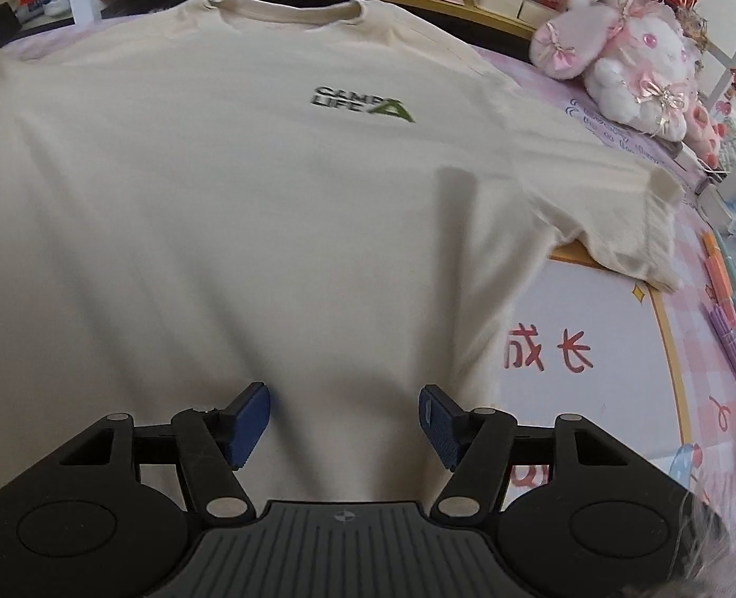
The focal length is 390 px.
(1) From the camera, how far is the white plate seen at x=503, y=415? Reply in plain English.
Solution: There isn't a white plate in this view.
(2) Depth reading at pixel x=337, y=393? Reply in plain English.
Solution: Somewhere near 14.6 cm.
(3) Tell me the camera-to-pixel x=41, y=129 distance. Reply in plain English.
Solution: Roughly 17.9 cm.
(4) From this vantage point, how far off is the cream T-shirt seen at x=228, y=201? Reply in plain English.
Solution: I'd say 17.6 cm.
